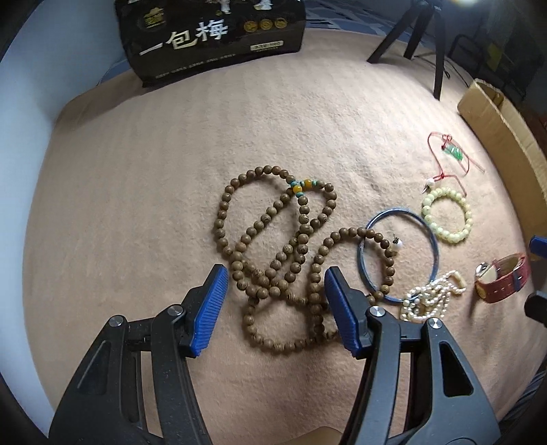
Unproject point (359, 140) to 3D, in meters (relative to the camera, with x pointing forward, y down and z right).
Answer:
(0.168, -0.066, 0.076)

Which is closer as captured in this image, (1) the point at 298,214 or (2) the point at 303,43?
(1) the point at 298,214

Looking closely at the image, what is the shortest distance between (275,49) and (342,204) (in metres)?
0.240

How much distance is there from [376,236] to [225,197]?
0.109 metres

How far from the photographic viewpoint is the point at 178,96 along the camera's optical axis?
0.202 metres

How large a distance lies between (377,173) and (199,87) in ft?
0.709

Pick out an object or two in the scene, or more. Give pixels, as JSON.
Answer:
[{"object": "blue bangle", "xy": [398, 255]}, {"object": "wooden bead necklace", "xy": [274, 260]}]

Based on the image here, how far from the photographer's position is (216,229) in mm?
140

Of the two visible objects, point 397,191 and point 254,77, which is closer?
point 397,191

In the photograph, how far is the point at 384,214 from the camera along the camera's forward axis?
0.463ft

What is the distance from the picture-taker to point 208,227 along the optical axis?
0.464 ft

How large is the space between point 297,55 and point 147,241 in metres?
0.294

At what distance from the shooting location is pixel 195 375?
4.02 inches

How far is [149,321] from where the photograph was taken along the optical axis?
6.7cm

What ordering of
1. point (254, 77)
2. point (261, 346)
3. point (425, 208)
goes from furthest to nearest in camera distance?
point (254, 77) → point (425, 208) → point (261, 346)

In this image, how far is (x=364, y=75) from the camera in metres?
0.214

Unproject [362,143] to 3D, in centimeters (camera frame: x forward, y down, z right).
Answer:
(16.6, -6.3, 7.8)

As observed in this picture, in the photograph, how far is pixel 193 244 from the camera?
13.7 cm
